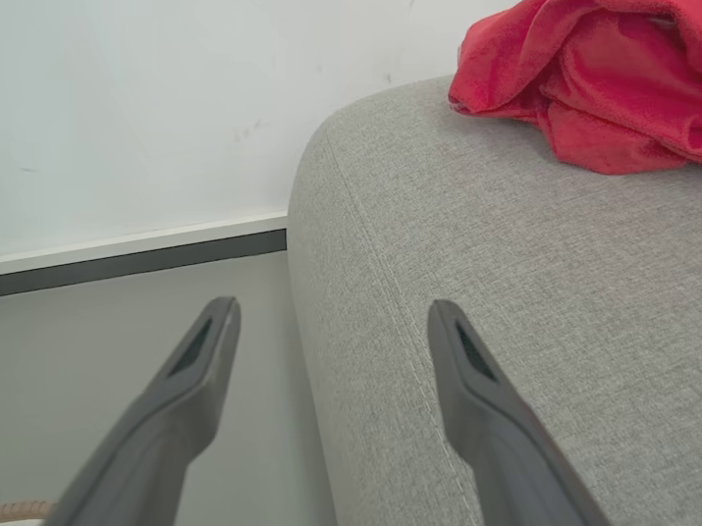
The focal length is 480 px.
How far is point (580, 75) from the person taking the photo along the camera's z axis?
232 mm

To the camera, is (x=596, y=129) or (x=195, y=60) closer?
(x=596, y=129)

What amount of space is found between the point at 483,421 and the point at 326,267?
228mm

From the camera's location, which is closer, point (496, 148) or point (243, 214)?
point (496, 148)

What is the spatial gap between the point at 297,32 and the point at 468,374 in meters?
0.590

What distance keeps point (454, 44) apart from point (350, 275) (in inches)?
18.96

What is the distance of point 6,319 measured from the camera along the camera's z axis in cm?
68.3

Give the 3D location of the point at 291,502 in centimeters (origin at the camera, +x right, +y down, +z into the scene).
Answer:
(-6.1, 24.4, 47.6)

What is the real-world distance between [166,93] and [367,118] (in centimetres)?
35.2

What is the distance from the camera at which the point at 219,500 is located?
0.479m

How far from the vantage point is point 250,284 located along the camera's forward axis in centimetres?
73.2

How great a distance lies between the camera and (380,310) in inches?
9.50

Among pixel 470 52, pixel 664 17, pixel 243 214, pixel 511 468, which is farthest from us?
pixel 243 214

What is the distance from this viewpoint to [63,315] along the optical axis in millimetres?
688

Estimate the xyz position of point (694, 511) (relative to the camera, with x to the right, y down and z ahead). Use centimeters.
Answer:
(10.1, 7.3, 13.6)

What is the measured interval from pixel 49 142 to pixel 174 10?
0.765 feet

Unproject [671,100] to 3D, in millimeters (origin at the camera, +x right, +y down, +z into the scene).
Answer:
(145, -74, 220)

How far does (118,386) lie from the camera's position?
1.933ft

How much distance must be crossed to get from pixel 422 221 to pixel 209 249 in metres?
0.554

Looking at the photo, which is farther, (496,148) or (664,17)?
(496,148)

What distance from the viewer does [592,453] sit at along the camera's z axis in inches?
6.13

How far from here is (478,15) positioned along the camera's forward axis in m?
0.616

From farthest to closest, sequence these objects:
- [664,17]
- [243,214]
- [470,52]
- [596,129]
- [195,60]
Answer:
[243,214] > [195,60] > [470,52] > [596,129] > [664,17]
